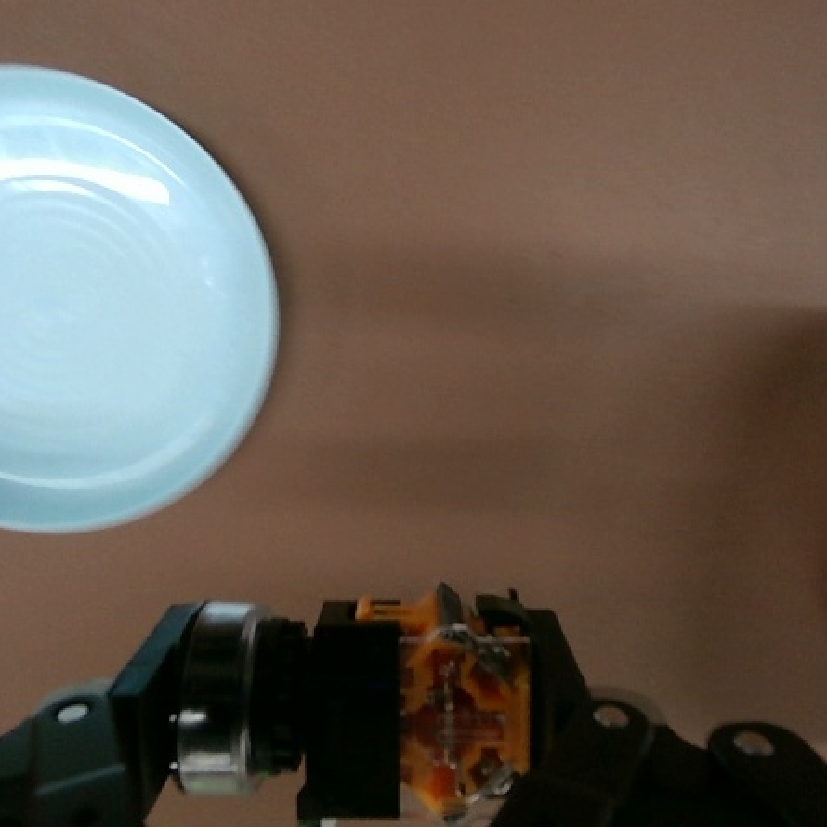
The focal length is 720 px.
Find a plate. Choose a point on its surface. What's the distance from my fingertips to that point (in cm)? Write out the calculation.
Where the fingertips would meet: at (360, 661), depth ~ 16.4 cm
Plate: at (41, 315), depth ~ 29.8 cm
Ahead = object depth - fingertip depth = 29.8 - 16.4 = 13.4 cm
Right of the fingertips ~ -14.1 cm
Down from the fingertips ~ -9.3 cm
Straight-line distance = sqrt(ahead**2 + right**2 + down**2) = sqrt(13.4**2 + (-14.1)**2 + (-9.3)**2) = 21.6 cm
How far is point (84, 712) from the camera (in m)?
0.113
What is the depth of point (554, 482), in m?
0.363
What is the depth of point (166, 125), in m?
0.282
